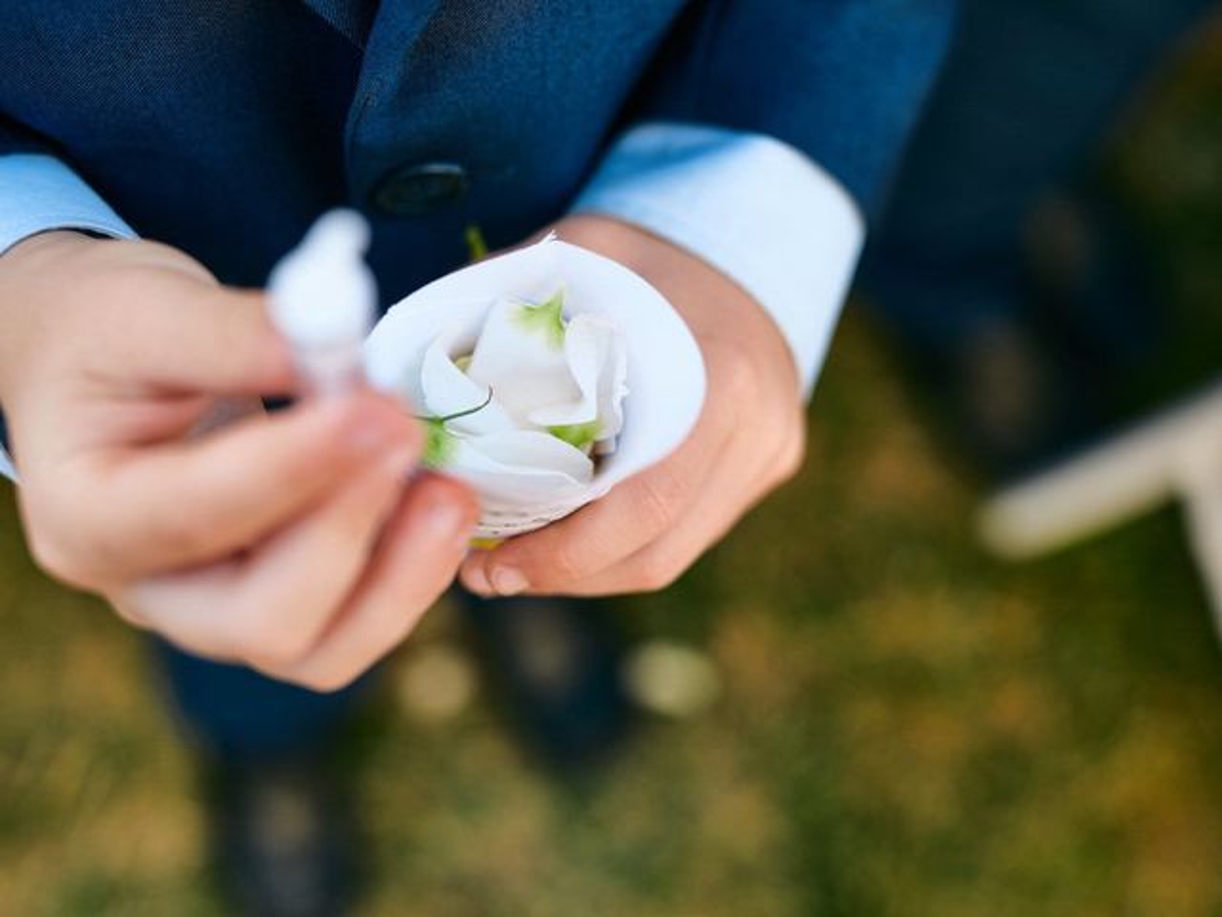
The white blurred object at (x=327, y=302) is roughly 1.8 cm across.
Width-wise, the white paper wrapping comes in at 7.5 cm.
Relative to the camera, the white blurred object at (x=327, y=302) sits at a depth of 30.7 cm.
